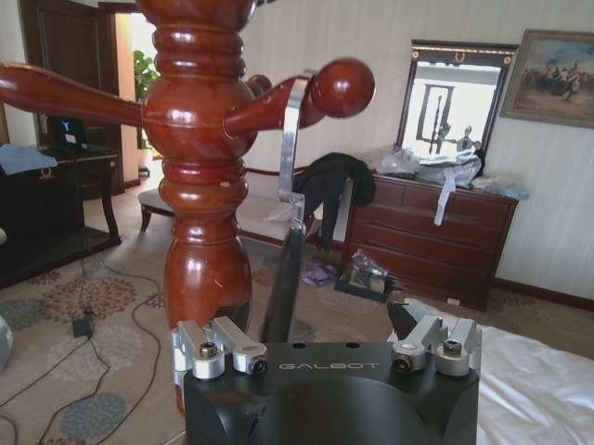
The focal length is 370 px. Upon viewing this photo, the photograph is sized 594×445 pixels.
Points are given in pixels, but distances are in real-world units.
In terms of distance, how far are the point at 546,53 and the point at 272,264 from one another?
259.6 cm

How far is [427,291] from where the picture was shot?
2.936 metres

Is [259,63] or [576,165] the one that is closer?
[576,165]

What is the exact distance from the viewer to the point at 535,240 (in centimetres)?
299.5

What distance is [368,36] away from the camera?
302.9 centimetres

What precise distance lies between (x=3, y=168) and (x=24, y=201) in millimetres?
317

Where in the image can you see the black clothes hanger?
(283, 288)

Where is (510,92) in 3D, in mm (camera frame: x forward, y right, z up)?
(2759, 1604, 1029)

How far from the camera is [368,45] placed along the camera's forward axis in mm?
3047

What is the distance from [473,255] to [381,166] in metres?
0.961

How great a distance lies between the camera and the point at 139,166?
532.3cm

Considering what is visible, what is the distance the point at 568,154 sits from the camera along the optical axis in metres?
2.752

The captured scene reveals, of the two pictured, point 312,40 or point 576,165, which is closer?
point 576,165

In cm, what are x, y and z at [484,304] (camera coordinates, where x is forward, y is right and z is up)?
(279.7, 142.2, -59.6)

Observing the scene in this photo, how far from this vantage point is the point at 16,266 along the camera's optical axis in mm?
2474

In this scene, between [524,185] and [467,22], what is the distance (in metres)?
1.346

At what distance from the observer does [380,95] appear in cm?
308.7

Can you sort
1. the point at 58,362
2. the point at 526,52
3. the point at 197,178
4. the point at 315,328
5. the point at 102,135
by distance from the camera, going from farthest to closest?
the point at 102,135 > the point at 526,52 > the point at 315,328 > the point at 58,362 > the point at 197,178
